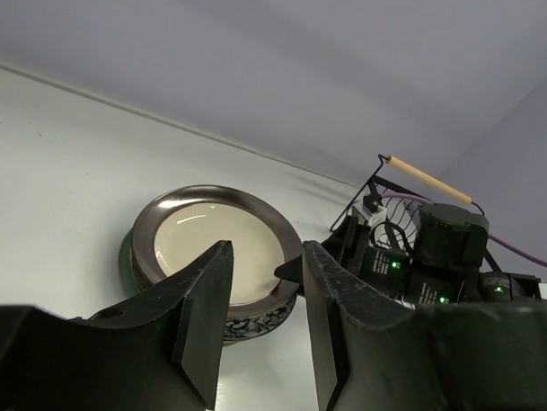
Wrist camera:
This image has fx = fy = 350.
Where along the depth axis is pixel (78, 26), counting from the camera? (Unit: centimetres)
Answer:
58.3
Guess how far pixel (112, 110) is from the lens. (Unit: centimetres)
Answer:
64.1
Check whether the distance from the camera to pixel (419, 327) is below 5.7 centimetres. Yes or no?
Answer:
yes
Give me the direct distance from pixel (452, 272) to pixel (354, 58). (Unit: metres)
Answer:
0.516
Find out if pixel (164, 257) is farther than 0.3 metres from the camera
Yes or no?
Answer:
yes
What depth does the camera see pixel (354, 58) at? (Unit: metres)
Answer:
0.723
